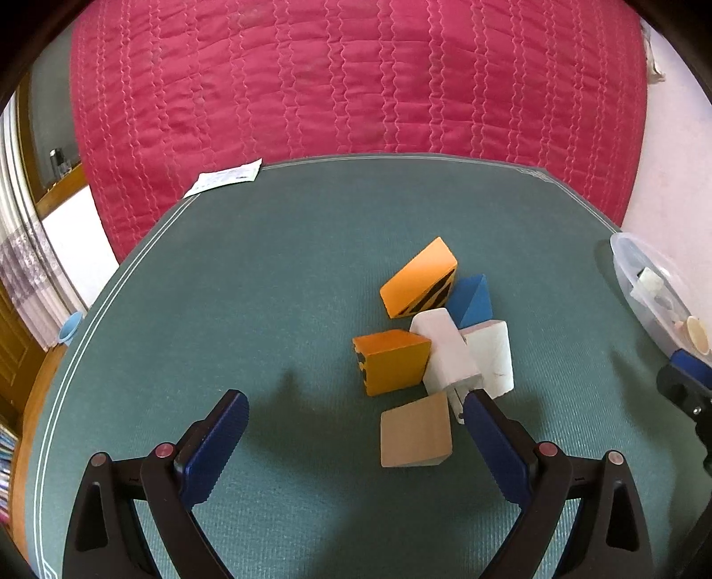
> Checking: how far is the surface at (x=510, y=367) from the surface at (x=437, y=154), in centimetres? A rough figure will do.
49 cm
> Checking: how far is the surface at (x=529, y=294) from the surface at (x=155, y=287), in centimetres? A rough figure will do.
35 cm
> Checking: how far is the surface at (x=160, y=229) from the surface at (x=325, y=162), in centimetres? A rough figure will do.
30 cm
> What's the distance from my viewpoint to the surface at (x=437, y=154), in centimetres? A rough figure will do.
47 cm
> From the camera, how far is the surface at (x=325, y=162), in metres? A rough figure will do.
0.44 m
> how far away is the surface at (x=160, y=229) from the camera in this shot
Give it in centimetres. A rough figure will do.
32 cm
